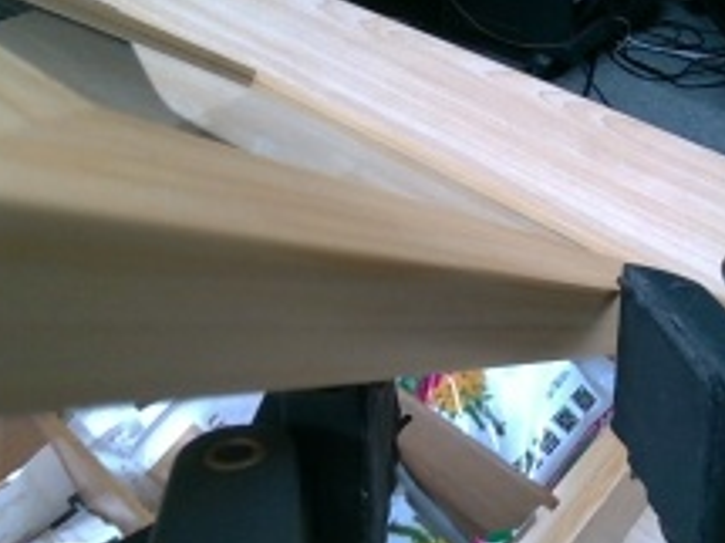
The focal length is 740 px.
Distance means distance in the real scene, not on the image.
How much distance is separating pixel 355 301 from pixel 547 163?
376mm

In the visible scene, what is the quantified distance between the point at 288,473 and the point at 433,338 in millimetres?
18

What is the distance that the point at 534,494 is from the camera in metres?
0.18

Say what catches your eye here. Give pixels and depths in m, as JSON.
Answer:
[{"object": "lid", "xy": [153, 274], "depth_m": 0.048}]

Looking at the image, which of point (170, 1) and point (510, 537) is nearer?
point (510, 537)

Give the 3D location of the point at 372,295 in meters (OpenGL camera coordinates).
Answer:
(0.001, -0.002, -0.062)

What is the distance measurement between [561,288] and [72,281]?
0.06m

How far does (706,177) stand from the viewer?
1.310ft

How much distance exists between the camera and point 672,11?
1992mm

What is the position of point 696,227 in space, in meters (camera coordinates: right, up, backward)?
(0.176, 0.023, -0.367)

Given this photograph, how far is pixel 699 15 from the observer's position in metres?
1.97

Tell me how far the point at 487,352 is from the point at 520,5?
1673mm

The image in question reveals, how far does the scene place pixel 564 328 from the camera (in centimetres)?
8.9

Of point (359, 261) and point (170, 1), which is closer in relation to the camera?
point (359, 261)

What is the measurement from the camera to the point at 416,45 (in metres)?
0.53

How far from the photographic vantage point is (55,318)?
0.04 m

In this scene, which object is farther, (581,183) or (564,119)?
(564,119)

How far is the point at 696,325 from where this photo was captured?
0.08m
